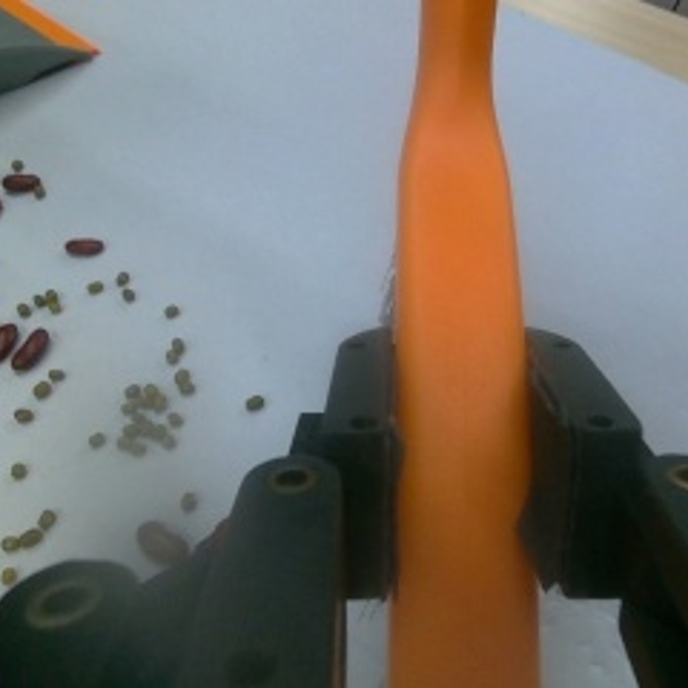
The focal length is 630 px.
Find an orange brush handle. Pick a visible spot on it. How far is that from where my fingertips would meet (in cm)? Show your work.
Where the fingertips would meet: at (446, 379), depth ≈ 11.2 cm
Orange brush handle: at (462, 614), depth ≈ 8.1 cm
Ahead = object depth - fingertip depth = 8.1 - 11.2 = -3.1 cm
Right of the fingertips ≈ 0.0 cm
Down from the fingertips ≈ 2.9 cm
Distance = √(ahead² + right² + down²) = √((-3.1)² + 0.0² + 2.9²) = 4.2 cm
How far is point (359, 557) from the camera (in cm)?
7.8
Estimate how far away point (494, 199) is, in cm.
9.0
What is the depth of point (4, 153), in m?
0.280
